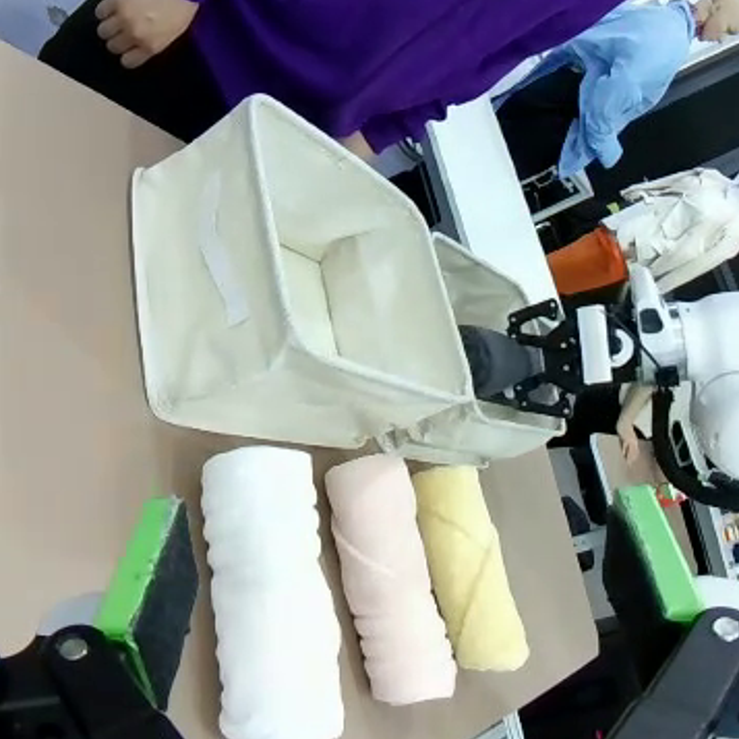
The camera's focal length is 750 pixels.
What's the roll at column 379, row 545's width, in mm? 72 millimetres
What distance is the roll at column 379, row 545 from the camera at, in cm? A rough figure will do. 60 centimetres
